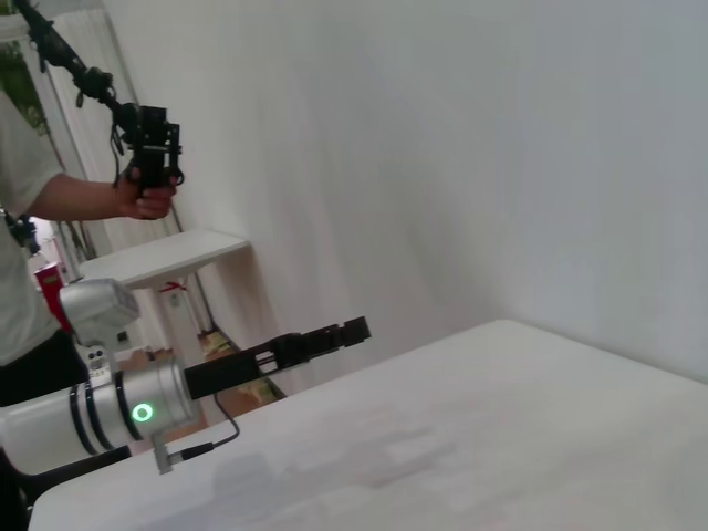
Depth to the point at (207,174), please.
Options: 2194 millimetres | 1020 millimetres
2194 millimetres

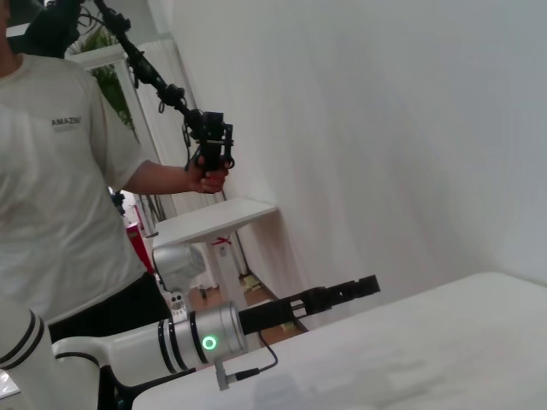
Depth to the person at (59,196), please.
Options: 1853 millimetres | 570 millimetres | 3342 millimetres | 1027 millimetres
1027 millimetres

